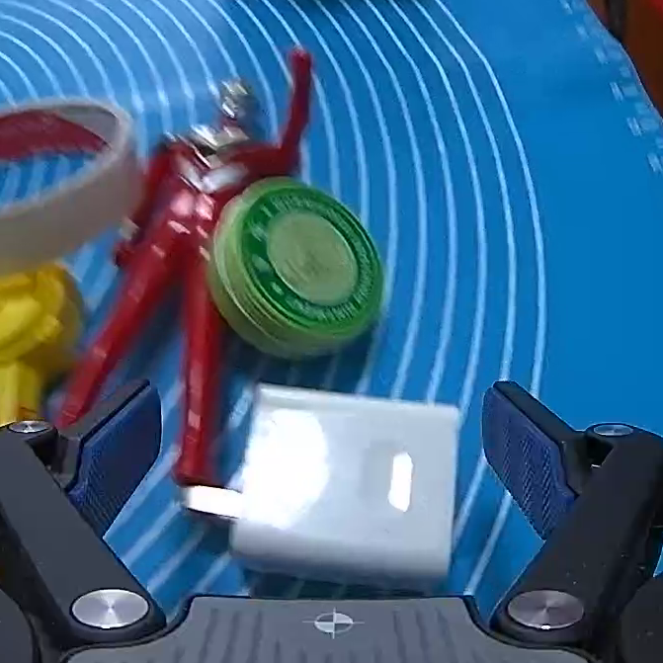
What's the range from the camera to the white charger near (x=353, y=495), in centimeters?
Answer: About 16.1 cm
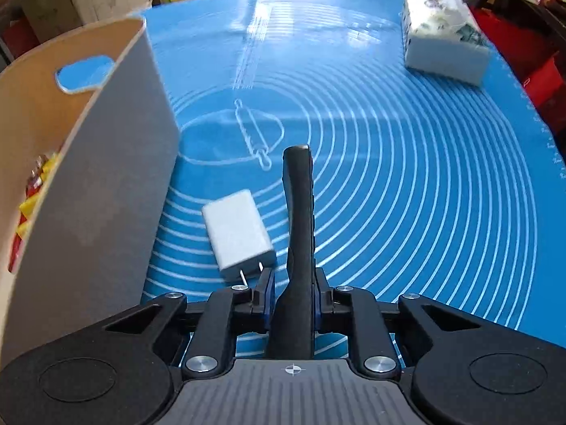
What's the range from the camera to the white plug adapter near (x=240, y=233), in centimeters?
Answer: About 17.7 cm
